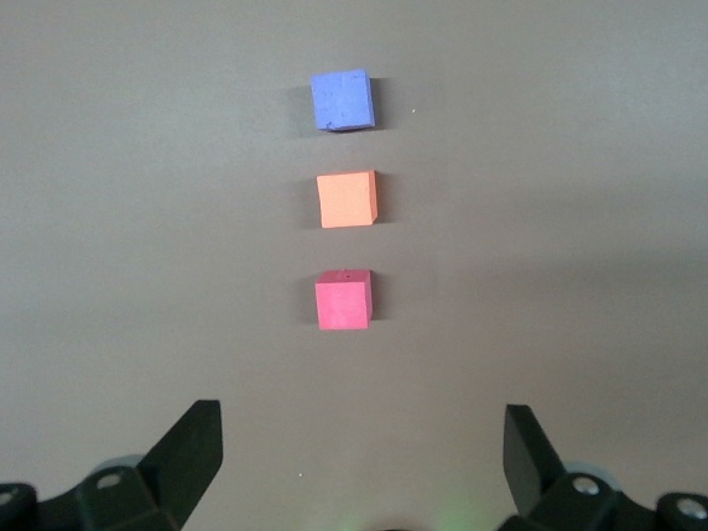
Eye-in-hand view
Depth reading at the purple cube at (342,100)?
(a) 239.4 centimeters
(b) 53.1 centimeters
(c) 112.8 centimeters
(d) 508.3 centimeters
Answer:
b
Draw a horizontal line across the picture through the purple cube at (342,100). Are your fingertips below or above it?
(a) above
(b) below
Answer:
b
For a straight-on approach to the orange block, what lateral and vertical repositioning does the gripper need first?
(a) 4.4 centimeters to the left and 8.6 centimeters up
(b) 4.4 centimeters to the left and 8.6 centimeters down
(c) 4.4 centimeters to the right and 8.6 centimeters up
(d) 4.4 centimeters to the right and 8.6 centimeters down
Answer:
a
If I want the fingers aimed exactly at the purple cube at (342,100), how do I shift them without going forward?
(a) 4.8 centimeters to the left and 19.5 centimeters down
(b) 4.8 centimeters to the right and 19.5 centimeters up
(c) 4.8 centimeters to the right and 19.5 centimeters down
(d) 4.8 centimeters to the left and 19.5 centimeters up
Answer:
d
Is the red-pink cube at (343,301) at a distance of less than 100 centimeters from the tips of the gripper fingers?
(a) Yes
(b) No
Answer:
a
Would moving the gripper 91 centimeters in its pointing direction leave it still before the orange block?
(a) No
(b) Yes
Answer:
a
